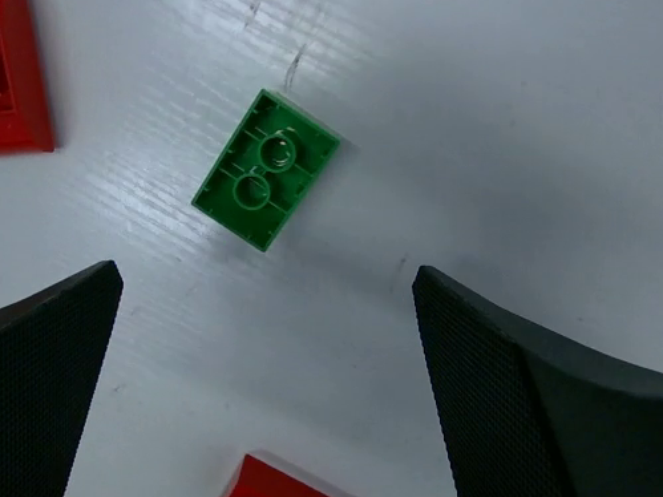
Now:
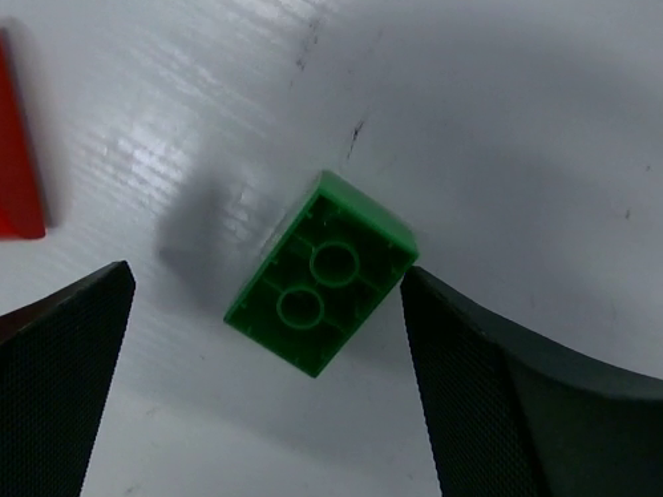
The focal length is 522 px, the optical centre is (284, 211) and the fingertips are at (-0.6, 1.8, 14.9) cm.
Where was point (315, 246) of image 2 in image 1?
[261, 139]
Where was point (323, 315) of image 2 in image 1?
[268, 195]
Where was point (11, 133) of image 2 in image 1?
[30, 64]
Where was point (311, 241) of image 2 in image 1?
[258, 135]
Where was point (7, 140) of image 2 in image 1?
[27, 67]
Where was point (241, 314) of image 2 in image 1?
[205, 196]
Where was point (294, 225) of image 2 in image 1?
[243, 121]
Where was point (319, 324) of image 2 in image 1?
[266, 204]
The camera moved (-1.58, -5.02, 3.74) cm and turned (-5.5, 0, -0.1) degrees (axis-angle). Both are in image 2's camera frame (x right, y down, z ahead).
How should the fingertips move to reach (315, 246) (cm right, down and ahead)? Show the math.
Match in image 1: (261, 139)
Lens distortion: small
Without the rotation = (261, 139) rotated by (5.5, 0, 0.1) degrees = (261, 87)
Disparity in y = 87 - 246 = -159 px
Pixels from centre = 87 - 211 = -124 px
Depth = (focal length * move down - pixels from centre * move ahead) / disparity = (522 * (-5.02) - (-124) * 3.74) / (-159) = (-2620.44 - (-463.76)) / (-159) = -2156.68 / (-159) = 13.6 cm
Right of the camera = (x - centre x) * depth / focal length = (315 - 284) * 13.6 / 522 = 0.8 cm
Down from the camera = (y - centre y) * depth / focal length = (246 - 211) * 13.6 / 522 = 0.9 cm
From the fingertips = (right, down, depth) - fingertips = (0.8, 0.9, 13.6) - (-0.6, 1.8, 14.9) = (1.4, -0.9, -1.3) cm
Would closing now pinch that exact spot? maybe
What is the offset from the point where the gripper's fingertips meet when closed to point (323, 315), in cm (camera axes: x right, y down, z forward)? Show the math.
Match in image 1: (268, 195)
Lens distortion: small
Without the rotation = (268, 195) rotated by (5.5, 0, 0.1) degrees = (268, 145)
Disparity in y = 145 - 315 = -170 px
Pixels from centre = 145 - 211 = -66 px
Depth = (focal length * move down - pixels from centre * move ahead) / disparity = (522 * (-5.02) - (-66) * 3.74) / (-170) = (-2620.44 - (-246.84)) / (-170) = -2373.6 / (-170) = 14.0 cm
Right of the camera = (x - centre x) * depth / focal length = (323 - 284) * 14.0 / 522 = 1.0 cm
Down from the camera = (y - centre y) * depth / focal length = (315 - 211) * 14.0 / 522 = 2.8 cm
From the fingertips = (right, down, depth) - fingertips = (1.0, 2.8, 14.0) - (-0.6, 1.8, 14.9) = (1.6, 1.0, -0.9) cm
Would closing now pinch that exact spot? yes
